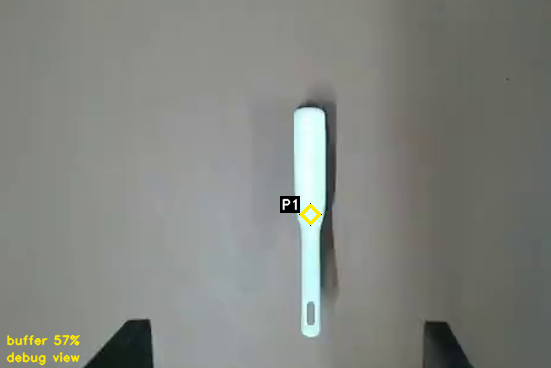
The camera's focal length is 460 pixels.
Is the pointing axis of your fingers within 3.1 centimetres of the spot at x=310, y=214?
no
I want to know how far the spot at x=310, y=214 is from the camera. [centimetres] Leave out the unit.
56.5
